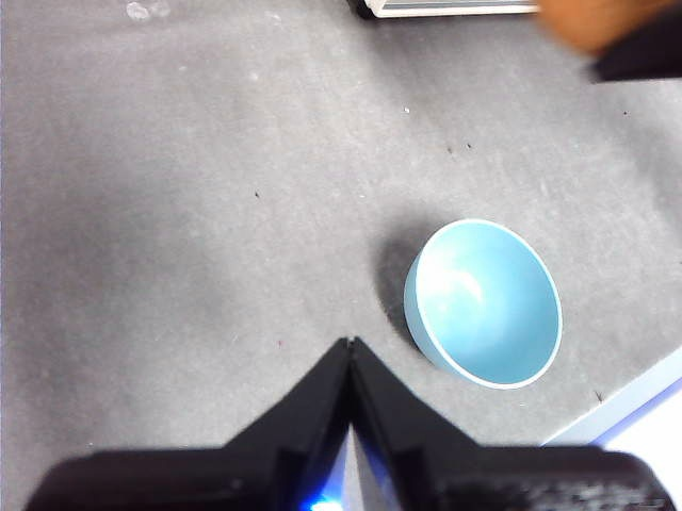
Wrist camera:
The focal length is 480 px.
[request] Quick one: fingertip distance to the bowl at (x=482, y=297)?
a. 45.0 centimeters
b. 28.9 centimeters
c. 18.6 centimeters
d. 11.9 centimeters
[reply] b
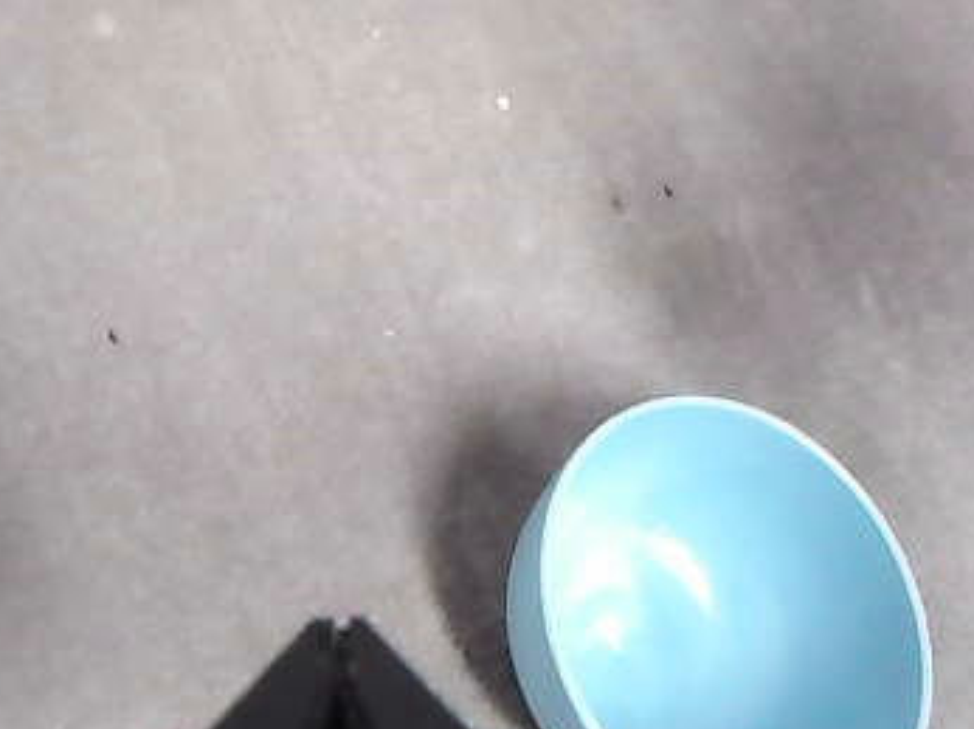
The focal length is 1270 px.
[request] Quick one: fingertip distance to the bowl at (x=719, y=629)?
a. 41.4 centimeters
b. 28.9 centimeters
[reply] b
